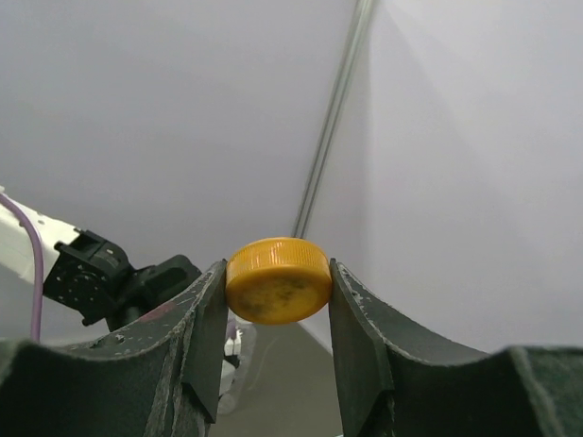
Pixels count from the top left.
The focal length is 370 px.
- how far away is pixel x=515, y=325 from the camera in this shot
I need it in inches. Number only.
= 26.3
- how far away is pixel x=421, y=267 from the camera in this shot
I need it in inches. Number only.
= 32.1
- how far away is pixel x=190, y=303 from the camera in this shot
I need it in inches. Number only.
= 3.9
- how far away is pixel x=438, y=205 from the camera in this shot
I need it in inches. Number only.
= 31.1
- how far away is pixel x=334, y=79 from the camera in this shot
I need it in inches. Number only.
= 39.0
